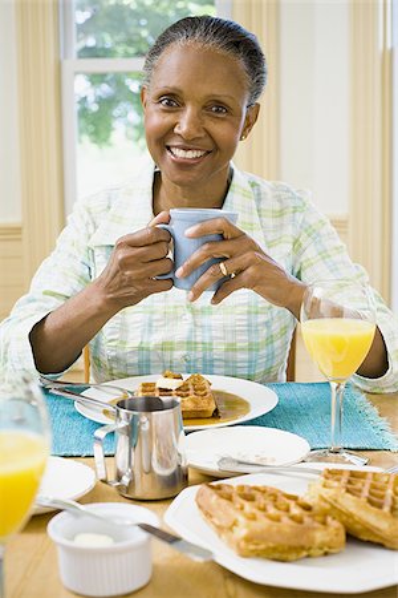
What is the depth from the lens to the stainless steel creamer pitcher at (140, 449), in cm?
104.6
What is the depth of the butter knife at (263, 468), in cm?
108.4
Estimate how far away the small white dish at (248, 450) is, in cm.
122.8
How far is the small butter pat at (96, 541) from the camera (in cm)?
81.6
